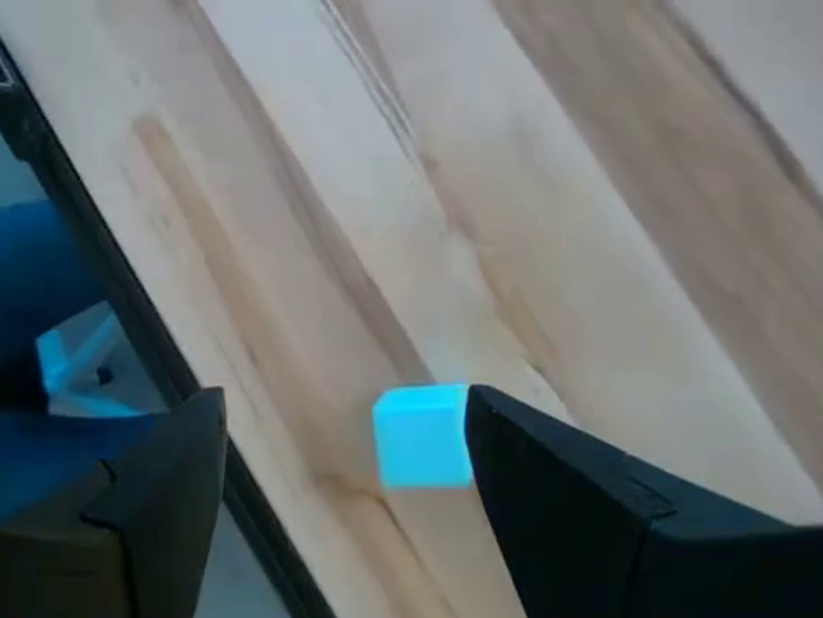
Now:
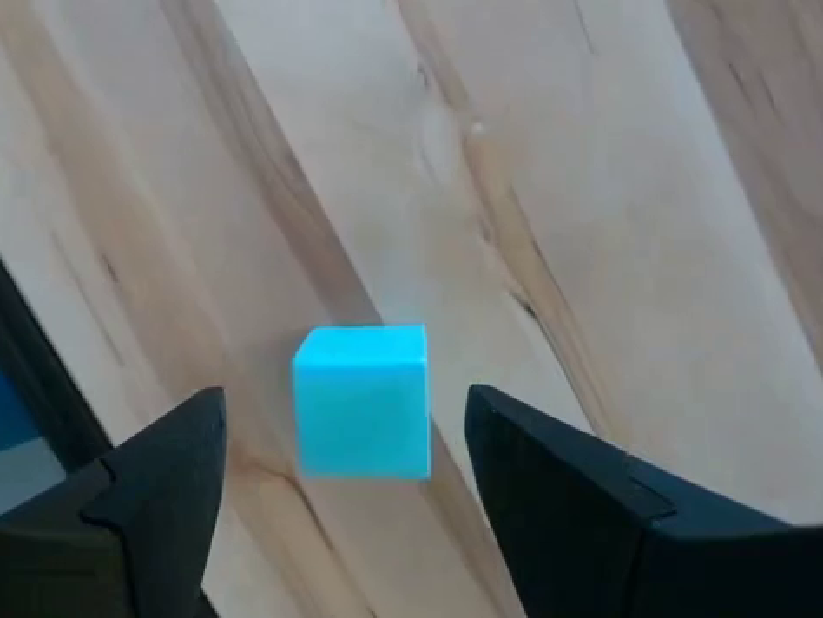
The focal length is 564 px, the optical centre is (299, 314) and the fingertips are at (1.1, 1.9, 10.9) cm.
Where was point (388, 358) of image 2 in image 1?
[439, 404]
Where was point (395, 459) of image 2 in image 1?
[445, 473]
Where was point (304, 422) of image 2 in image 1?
[383, 452]
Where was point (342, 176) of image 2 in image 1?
[403, 287]
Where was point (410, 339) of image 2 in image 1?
[455, 391]
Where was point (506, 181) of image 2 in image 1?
[512, 284]
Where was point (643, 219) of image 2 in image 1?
[608, 302]
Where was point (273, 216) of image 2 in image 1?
[358, 315]
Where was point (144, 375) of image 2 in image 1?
[278, 428]
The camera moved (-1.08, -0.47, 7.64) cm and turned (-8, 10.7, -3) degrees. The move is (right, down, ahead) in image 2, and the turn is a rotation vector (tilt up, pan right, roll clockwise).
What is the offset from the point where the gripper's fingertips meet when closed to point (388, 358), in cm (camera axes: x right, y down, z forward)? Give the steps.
In image 1: (439, 404)
Lens distortion: small
Without the rotation = (439, 404) rotated by (8, -10.7, 3) degrees = (327, 327)
Disparity in x = 327 − 388 = -61 px
Pixels from centre = 327 − 299 = 28 px
Depth = (focal length × move right − pixels from centre × move ahead) ÷ disparity = (564 × (-1.08) − 28 × 7.64) ÷ (-61) = (-609.12 − 213.92) ÷ (-61) = -823.04 ÷ (-61) = 13.5 cm
Right of the camera = (x − centre x) × depth ÷ focal length = (388 − 299) × 13.5 ÷ 564 = 2.1 cm
Down from the camera = (y − centre y) × depth ÷ focal length = (358 − 314) × 13.5 ÷ 564 = 1.1 cm
Offset = (right, down, depth) − fingertips = (2.1, 1.1, 13.5) − (1.1, 1.9, 10.9) = (1.0, -0.8, 2.6) cm
If I closed now, would that point be between the fingertips? no
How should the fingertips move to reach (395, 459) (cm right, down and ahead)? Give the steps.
In image 1: (445, 473)
Lens distortion: small
Without the rotation = (445, 473) rotated by (8, -10.7, 3) degrees = (328, 392)
Disparity in x = 328 − 395 = -67 px
Pixels from centre = 328 − 299 = 29 px
Depth = (focal length × move right − pixels from centre × move ahead) ÷ disparity = (564 × (-1.08) − 29 × 7.64) ÷ (-67) = (-609.12 − 221.56) ÷ (-67) = -830.68 ÷ (-67) = 12.4 cm
Right of the camera = (x − centre x) × depth ÷ focal length = (395 − 299) × 12.4 ÷ 564 = 2.1 cm
Down from the camera = (y − centre y) × depth ÷ focal length = (459 − 314) × 12.4 ÷ 564 = 3.2 cm
Offset = (right, down, depth) − fingertips = (2.1, 3.2, 12.4) − (1.1, 1.9, 10.9) = (1.0, 1.3, 1.5) cm
If I closed now, would that point be between the fingertips? maybe
